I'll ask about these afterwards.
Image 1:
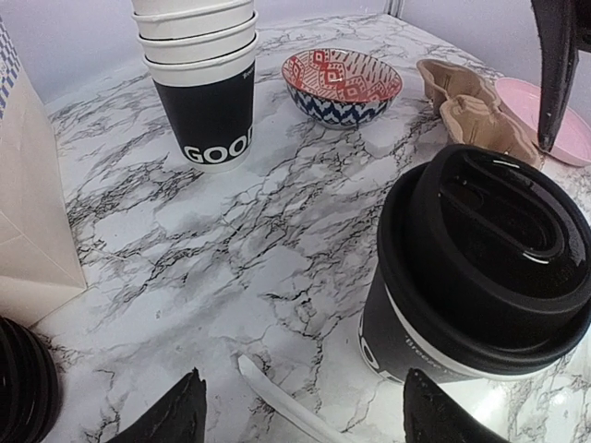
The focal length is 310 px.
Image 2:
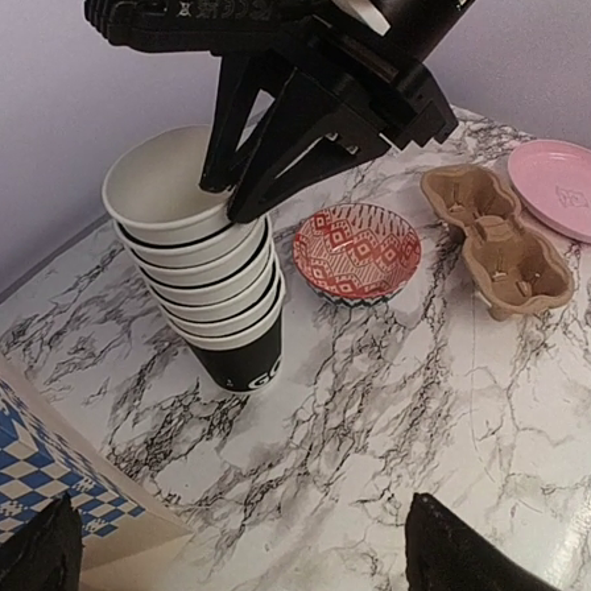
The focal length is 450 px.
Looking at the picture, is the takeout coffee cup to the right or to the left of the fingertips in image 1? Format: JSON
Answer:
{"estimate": "right"}
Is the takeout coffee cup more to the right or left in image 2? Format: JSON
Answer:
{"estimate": "left"}
